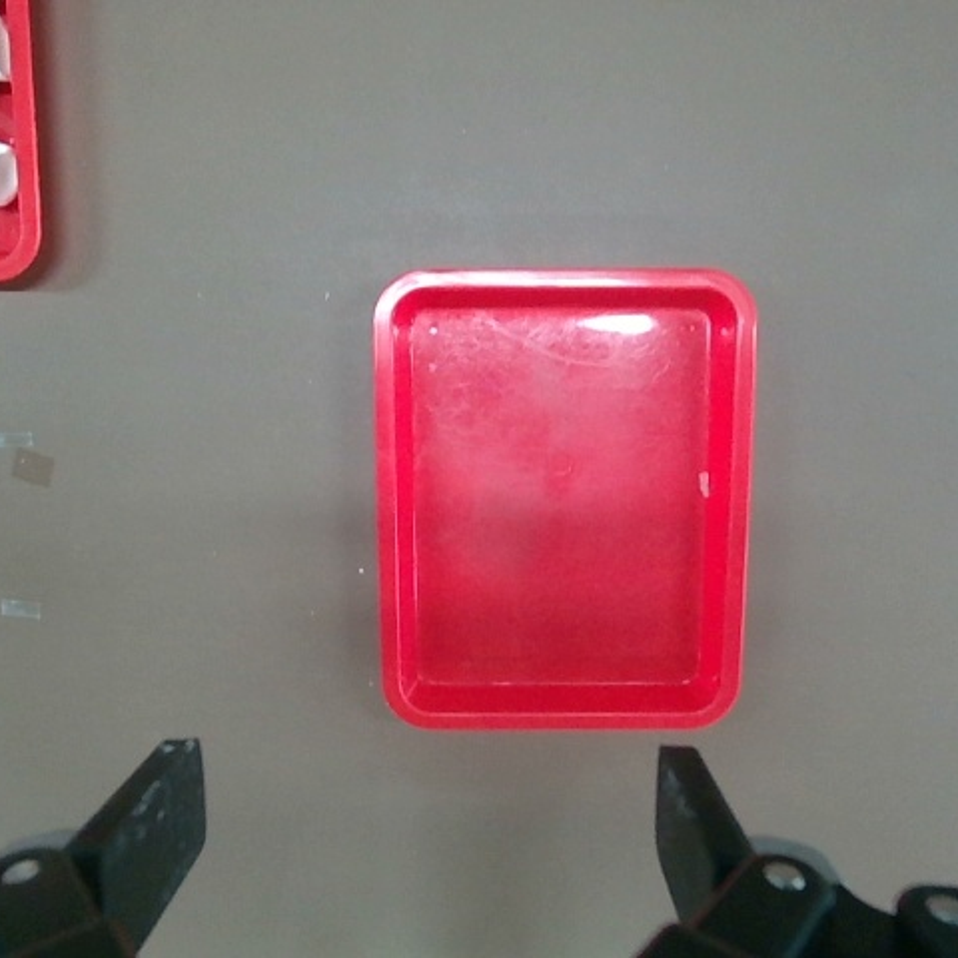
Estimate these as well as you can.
Do you know how wide the red tray @ (x=565, y=499) is?
=> 26.3 centimeters
Need depth of the red tray @ (x=565, y=499) from the camera.
=> 57.4 centimeters
